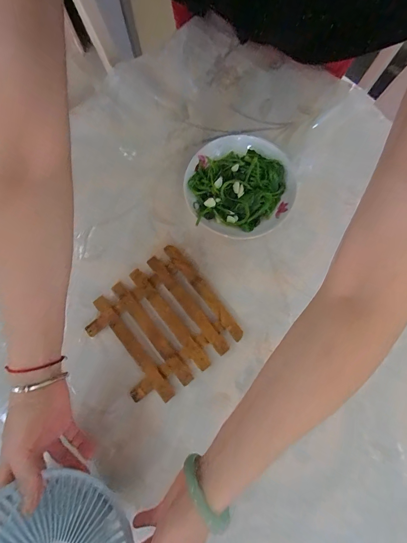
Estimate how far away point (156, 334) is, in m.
0.397
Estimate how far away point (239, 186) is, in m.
0.403
